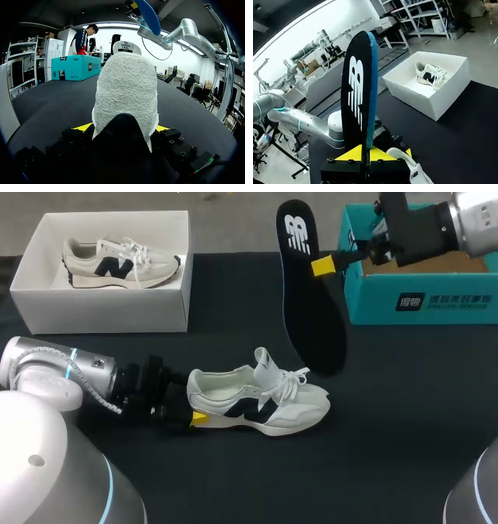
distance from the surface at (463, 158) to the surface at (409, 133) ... 26.7 centimetres
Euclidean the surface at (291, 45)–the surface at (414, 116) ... 468.4 centimetres
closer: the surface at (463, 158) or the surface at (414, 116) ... the surface at (463, 158)
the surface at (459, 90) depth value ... 56.6 centimetres
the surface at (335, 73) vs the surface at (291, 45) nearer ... the surface at (335, 73)
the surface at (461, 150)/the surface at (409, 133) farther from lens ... the surface at (409, 133)
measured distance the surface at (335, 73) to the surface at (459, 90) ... 182.9 centimetres
